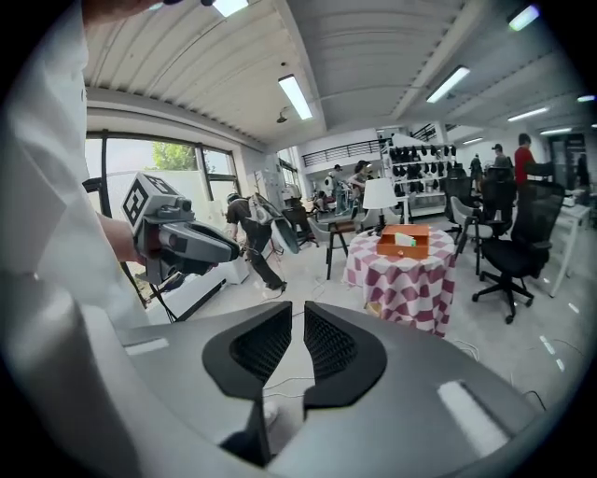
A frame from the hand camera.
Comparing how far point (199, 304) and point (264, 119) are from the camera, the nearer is point (199, 304).
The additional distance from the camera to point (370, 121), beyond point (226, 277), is 2.4 ft.
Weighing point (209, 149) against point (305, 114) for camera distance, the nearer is point (305, 114).
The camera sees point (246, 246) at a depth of 5.4 ft.
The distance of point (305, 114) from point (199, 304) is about 11.5 ft.
